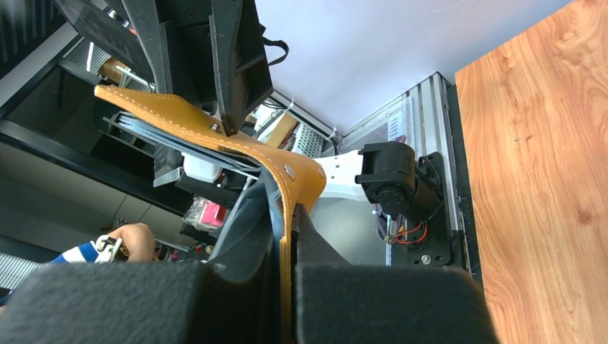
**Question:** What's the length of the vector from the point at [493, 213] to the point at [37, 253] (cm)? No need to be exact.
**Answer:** Somewhere around 387 cm.

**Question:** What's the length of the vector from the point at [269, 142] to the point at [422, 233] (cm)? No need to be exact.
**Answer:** Somewhere around 58 cm.

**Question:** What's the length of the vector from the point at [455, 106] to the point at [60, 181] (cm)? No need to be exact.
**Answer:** Somewhere around 430 cm.

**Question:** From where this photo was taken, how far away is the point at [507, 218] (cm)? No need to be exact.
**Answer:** Roughly 39 cm.

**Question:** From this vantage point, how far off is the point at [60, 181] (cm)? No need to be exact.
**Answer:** Roughly 355 cm from the viewpoint.

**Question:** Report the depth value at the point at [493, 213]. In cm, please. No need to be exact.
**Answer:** Maybe 41 cm.

